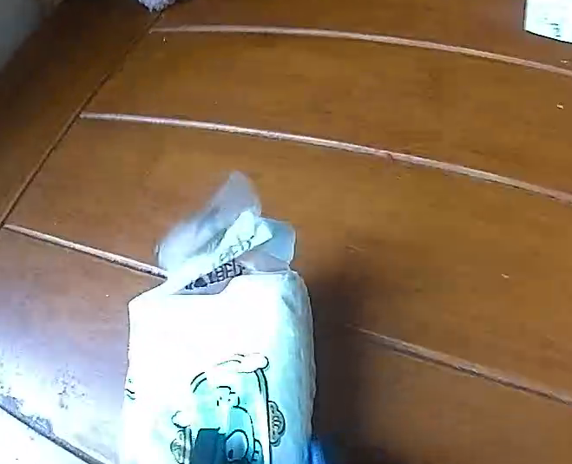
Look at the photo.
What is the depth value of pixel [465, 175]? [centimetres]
16.4 centimetres.
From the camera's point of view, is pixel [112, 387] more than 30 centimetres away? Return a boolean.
False
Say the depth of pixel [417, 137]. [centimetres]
17.6 centimetres.
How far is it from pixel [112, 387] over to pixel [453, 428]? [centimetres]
9.9 centimetres.
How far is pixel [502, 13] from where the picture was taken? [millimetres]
207 millimetres.
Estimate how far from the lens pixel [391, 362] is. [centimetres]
13.5 centimetres.
